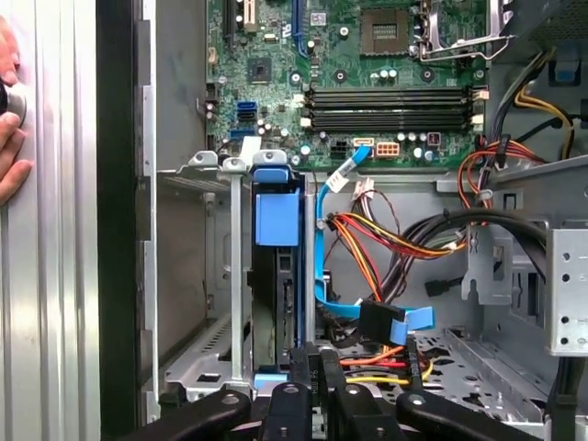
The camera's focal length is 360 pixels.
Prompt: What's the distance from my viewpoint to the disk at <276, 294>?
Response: ~7.4 in.

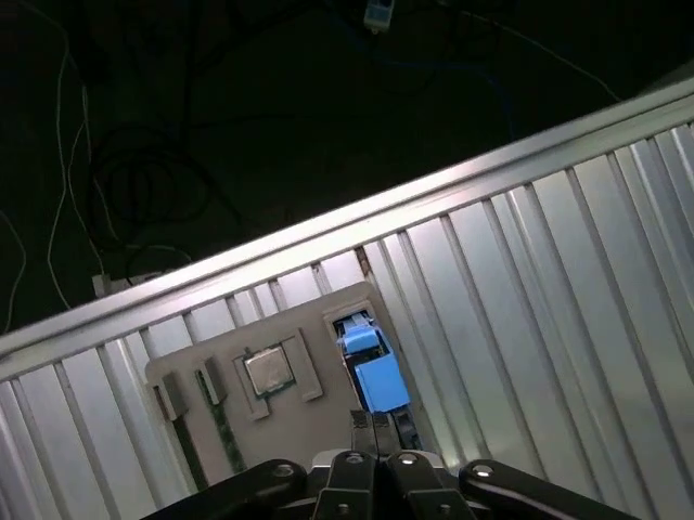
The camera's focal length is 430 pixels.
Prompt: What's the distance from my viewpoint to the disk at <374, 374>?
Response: ~8.4 in.

